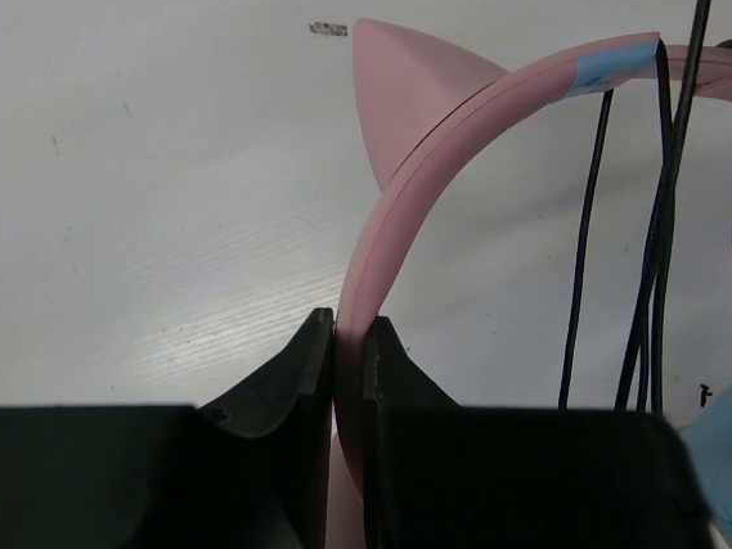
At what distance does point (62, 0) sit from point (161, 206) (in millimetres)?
196

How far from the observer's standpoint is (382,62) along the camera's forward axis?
0.149 meters

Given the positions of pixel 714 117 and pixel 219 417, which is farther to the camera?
pixel 714 117

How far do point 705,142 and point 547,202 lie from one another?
0.439 feet

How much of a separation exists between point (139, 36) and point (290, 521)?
45.0 centimetres

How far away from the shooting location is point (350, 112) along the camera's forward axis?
1.306 feet

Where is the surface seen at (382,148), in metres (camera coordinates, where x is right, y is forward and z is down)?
(0.005, 0.148, -0.037)

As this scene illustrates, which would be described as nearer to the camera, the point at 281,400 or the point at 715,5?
the point at 281,400

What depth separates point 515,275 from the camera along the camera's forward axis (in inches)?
15.12

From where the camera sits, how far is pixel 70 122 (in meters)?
0.407

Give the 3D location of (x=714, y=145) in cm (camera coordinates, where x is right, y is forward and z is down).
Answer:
(27.2, 38.4, -10.0)

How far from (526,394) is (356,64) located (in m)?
0.298

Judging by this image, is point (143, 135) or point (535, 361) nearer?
point (535, 361)

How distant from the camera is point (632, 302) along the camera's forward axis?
0.378 meters

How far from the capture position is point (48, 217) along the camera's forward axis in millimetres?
402

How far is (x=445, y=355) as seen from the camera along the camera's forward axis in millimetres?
382

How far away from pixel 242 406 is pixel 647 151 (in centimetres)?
40.5

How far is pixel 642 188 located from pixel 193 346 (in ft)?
1.205

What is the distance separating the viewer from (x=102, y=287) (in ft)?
1.301

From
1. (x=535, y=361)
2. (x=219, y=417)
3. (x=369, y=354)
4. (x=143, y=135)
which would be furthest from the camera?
(x=143, y=135)

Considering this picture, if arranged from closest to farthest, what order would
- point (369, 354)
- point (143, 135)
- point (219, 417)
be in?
point (219, 417) → point (369, 354) → point (143, 135)

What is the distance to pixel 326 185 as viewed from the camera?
395 millimetres

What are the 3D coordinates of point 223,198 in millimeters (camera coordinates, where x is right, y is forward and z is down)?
(-112, 398, -60)
